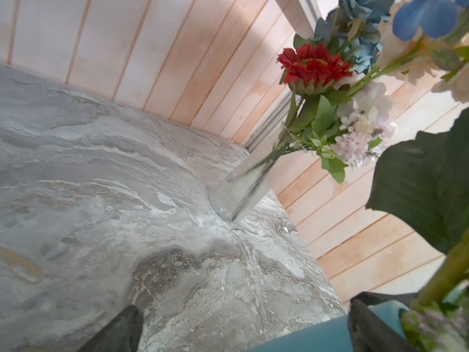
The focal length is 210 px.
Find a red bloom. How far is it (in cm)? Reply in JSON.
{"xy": [315, 69], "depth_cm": 25.0}
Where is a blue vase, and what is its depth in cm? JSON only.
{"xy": [325, 345], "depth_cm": 12.8}
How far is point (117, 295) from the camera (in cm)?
22.2
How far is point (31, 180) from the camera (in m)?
0.231
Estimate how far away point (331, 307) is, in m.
0.510
